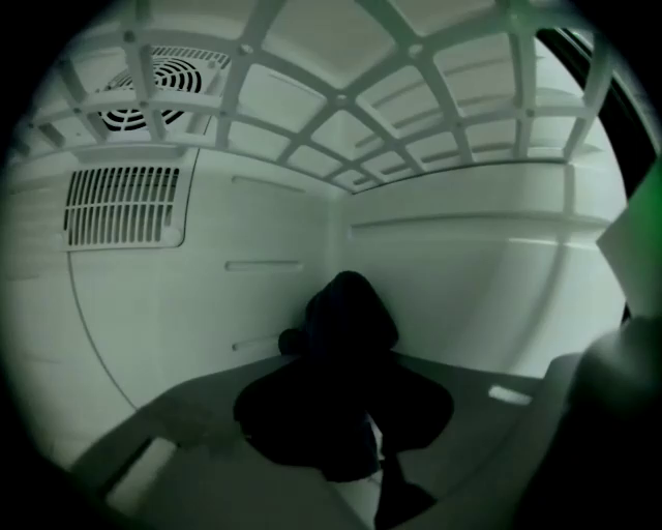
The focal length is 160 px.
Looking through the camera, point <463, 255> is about 2.7 in away.
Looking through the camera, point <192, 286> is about 3.1 in away.
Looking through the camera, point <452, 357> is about 2.8 in away.
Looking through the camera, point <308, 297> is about 5.2 in away.
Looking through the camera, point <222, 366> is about 3.5 in away.
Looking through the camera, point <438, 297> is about 3.1 in away.
